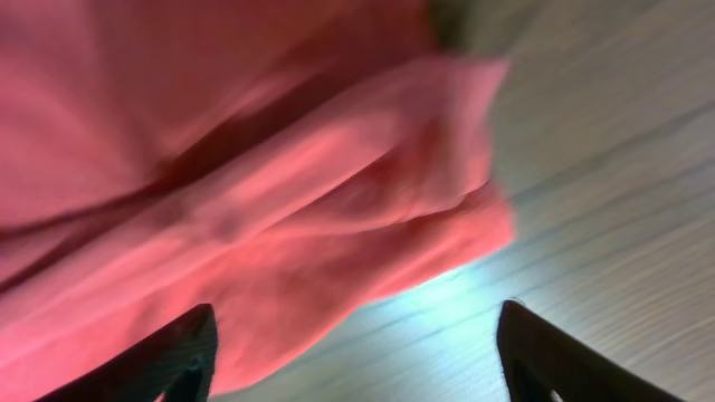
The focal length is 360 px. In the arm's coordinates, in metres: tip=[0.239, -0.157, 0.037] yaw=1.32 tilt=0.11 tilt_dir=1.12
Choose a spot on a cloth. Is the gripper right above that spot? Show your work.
Cloth: pixel (223, 178)
Going straight down, the gripper lands at: (341, 244)
Offset right in the picture ≈ -0.037 m
Offset up in the picture ≈ 0.029 m
Picture right, in the arm's axes = (cos(yaw), sin(yaw)) = (cos(1.32), sin(1.32)) = (0.248, 0.969)
Picture up, in the arm's axes = (-sin(yaw), cos(yaw)) = (-0.969, 0.248)
Move = offset right × picture right + offset up × picture up = -0.037 × (0.248, 0.969) + 0.029 × (-0.969, 0.248) = (-0.037, -0.029) m
Goal = tip + move = (0.239, -0.157) + (-0.037, -0.029) = (0.202, -0.186) m
Distance to move = √((-0.037)² + (-0.029)²) = 0.047 m
Lined up (within 0.02 m)? 0.047 ≥ 0.02, so no
